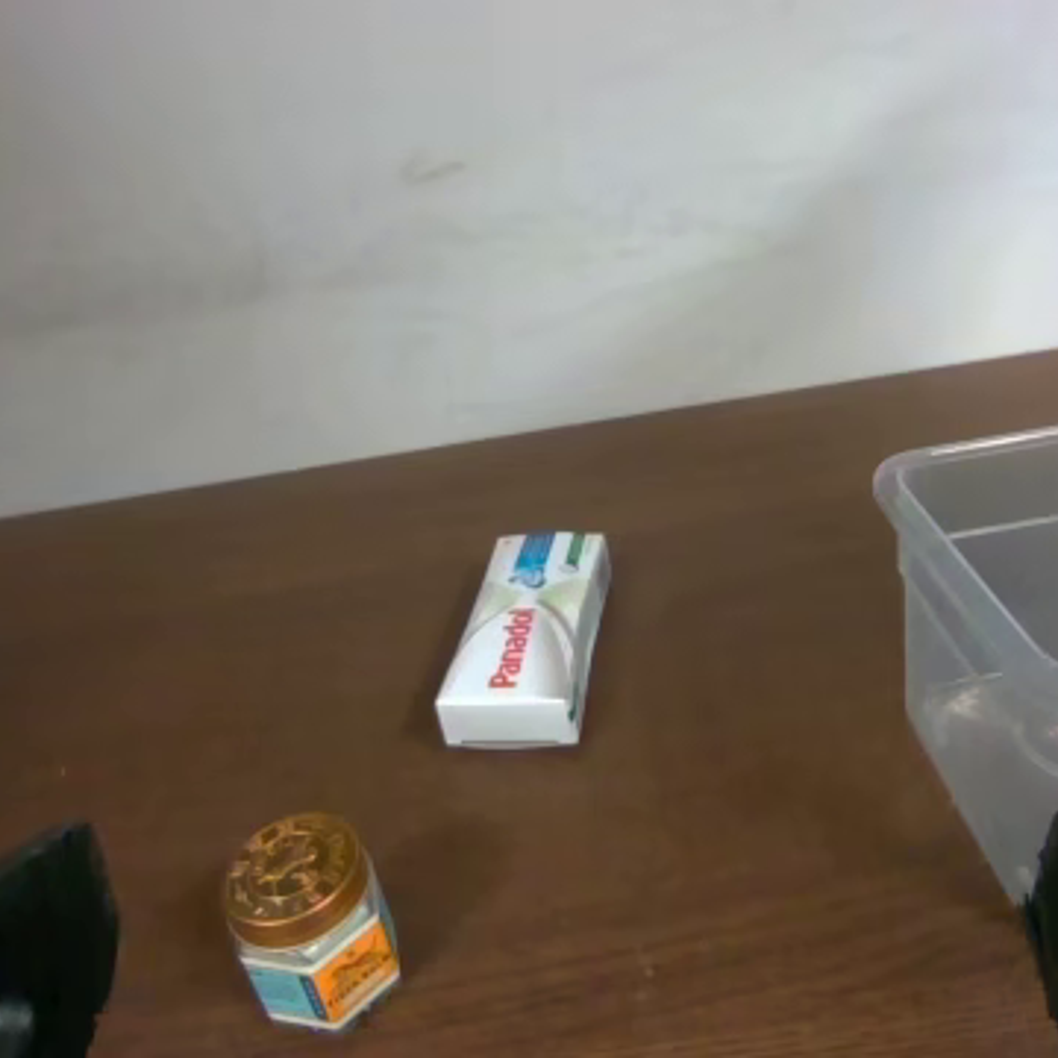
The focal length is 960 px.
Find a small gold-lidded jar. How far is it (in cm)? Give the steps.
Position in the image: (312, 918)
Edge pixels: (235, 950), (382, 898)
Apparent span = √((382 − 235)² + (950 − 898)²) = 156 px
Real span ≈ 4.0 cm
Depth = focal length × real span ÷ apparent span = 960 × 4.0 ÷ 156 = 24.6 cm
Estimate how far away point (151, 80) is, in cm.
51.2
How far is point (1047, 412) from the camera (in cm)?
54.6
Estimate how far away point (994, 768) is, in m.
0.26
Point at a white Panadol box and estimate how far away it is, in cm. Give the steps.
Position in the image: (530, 636)
Edge pixels: (464, 627), (591, 652)
Apparent span = √((591 − 464)² + (652 − 627)²) = 129 px
Real span ≈ 5.2 cm
Depth = focal length × real span ÷ apparent span = 960 × 5.2 ÷ 129 = 38.7 cm
